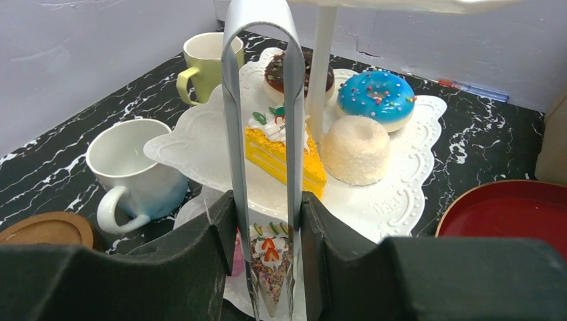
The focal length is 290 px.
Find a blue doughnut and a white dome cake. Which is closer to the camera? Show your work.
Blue doughnut: pixel (376, 97), depth ≈ 24.3 cm
White dome cake: pixel (356, 150), depth ≈ 20.4 cm
Compare the depths: 20.4 < 24.3
Answer: white dome cake
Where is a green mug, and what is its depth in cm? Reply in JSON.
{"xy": [204, 64], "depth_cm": 38.2}
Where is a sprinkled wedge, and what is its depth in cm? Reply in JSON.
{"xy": [270, 267], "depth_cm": 14.6}
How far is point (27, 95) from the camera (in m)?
0.450
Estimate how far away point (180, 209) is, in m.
0.323
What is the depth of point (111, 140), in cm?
32.2
